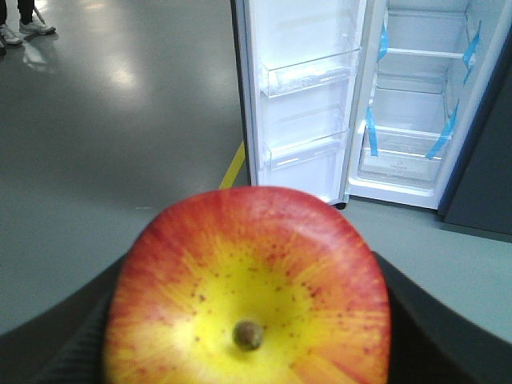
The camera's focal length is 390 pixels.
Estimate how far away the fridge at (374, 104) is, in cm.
123.3
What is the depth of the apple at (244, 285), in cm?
8.5
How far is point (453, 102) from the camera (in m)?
1.462
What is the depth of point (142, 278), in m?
0.084
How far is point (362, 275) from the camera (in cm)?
8.7
